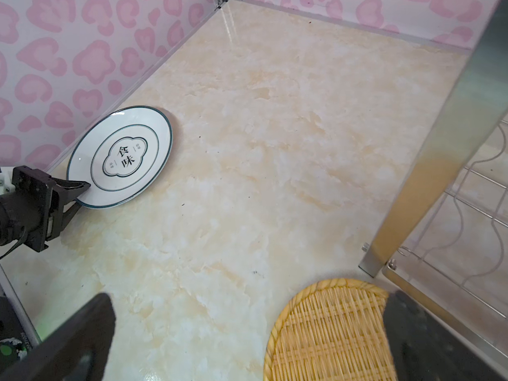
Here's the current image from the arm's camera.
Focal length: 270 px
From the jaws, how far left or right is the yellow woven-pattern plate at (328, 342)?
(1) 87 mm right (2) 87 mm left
1
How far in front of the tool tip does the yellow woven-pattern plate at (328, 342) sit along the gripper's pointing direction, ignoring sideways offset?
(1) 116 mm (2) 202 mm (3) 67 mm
1
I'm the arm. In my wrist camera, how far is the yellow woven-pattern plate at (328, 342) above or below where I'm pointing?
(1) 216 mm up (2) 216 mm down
2
